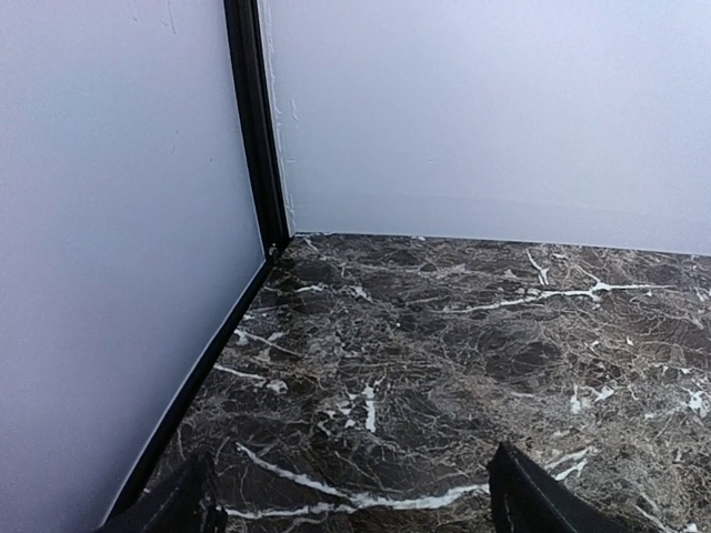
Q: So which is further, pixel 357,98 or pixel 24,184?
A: Pixel 357,98 is the farther one.
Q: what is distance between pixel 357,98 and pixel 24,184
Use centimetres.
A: About 34.7 centimeters apart.
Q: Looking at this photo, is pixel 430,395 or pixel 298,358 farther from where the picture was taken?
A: Pixel 298,358.
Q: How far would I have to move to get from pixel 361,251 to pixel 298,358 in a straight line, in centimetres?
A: 17.1 centimeters or so.
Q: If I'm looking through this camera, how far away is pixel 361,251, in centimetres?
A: The camera is 43.0 centimeters from pixel 361,251.
